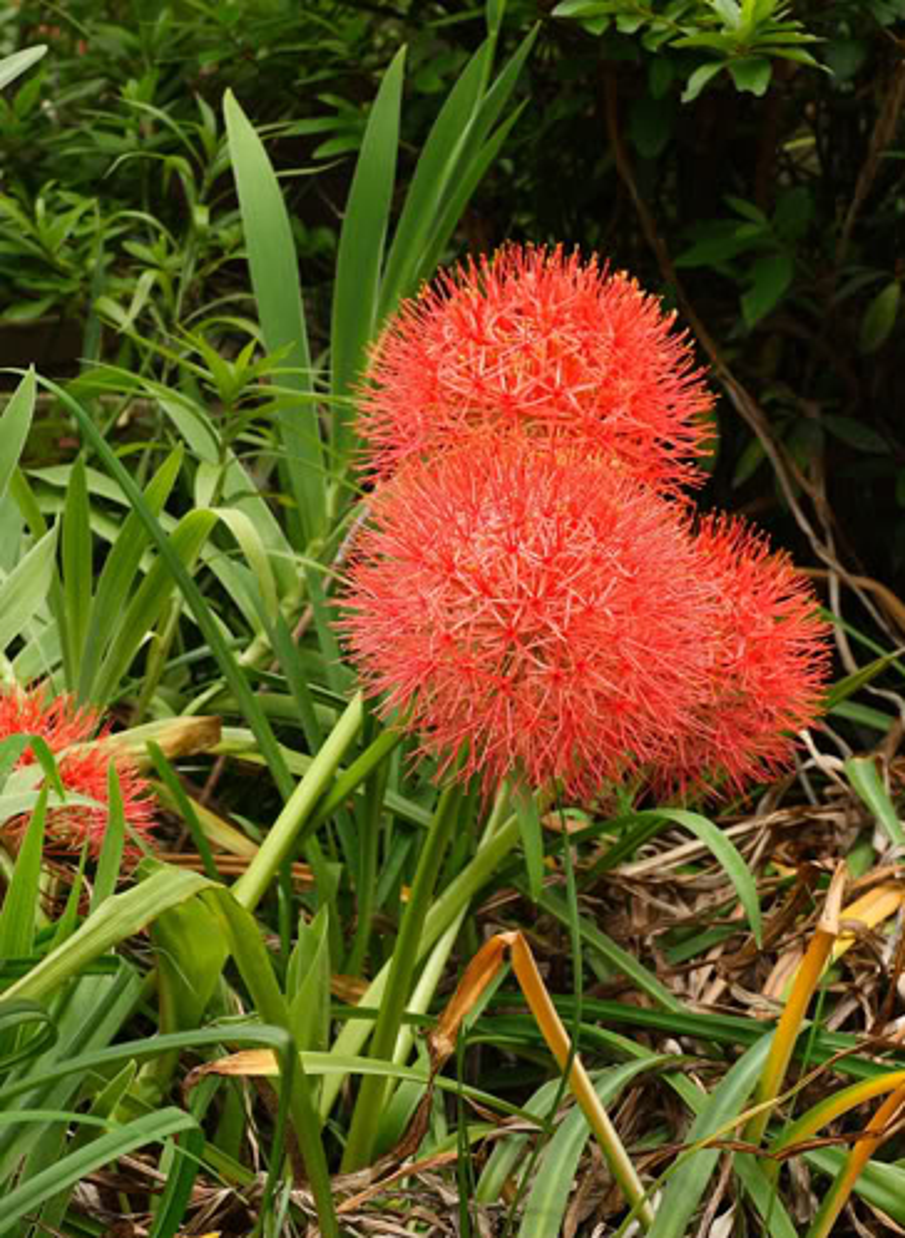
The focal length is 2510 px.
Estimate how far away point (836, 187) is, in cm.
214.1
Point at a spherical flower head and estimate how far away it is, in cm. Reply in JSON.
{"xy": [528, 615], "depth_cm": 108.7}
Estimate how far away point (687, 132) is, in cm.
206.0
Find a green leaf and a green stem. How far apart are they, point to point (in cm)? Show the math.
Green leaf: at (279, 309), depth ≈ 160.7 cm
Green stem: at (399, 983), depth ≈ 123.3 cm
Gap across the image ≈ 38.6 cm
Depth gap = 160.7 − 123.3 = 37.4 cm
Distance = √(gap across the image² + depth gap²) = √(38.6² + 37.4²) = 53.7 cm
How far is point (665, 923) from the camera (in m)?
1.464
